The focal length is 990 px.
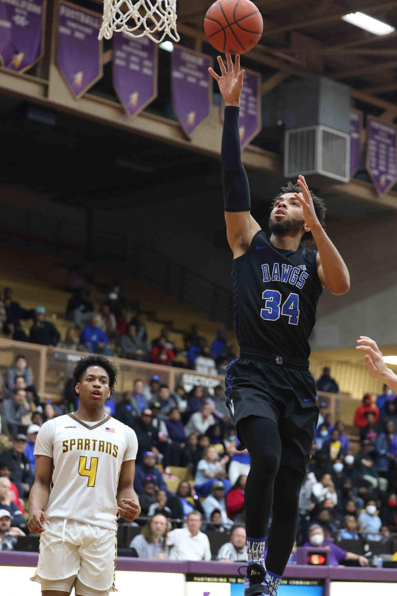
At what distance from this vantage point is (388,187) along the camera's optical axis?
21480 mm

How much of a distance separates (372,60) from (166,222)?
8848 millimetres

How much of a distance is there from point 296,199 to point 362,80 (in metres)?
17.1

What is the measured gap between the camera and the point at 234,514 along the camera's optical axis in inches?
596

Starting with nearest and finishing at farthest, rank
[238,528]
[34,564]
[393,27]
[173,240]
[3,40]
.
[34,564], [238,528], [3,40], [393,27], [173,240]

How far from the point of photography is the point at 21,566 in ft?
35.4

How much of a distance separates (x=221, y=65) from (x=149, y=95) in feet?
40.9

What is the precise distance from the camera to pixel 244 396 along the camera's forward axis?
17.6 feet

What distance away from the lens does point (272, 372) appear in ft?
18.0

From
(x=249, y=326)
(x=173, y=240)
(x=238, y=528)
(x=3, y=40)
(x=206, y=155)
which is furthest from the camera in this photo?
(x=173, y=240)

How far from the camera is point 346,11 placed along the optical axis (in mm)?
18875

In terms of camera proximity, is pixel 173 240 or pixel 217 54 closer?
pixel 217 54

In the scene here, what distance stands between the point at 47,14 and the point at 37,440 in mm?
11847

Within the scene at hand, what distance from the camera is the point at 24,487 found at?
13.3m

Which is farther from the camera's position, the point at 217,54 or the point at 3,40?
the point at 217,54

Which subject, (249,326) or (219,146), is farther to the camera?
(219,146)

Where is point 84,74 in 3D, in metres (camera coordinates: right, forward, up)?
(-1.94, 16.92, 3.79)

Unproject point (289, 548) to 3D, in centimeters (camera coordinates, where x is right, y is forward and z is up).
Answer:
(50, 551, -139)

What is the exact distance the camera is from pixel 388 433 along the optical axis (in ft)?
68.4

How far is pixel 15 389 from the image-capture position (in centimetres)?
1516

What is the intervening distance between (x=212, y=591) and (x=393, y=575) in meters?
3.51

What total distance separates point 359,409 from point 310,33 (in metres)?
8.05

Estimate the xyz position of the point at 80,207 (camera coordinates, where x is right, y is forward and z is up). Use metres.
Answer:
(-3.37, 28.33, 2.56)
